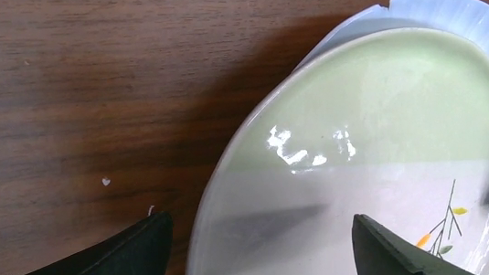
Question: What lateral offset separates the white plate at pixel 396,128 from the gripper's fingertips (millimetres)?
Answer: right: 64 mm

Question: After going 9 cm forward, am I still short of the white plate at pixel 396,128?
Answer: no

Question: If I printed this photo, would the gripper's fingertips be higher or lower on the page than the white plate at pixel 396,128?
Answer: lower

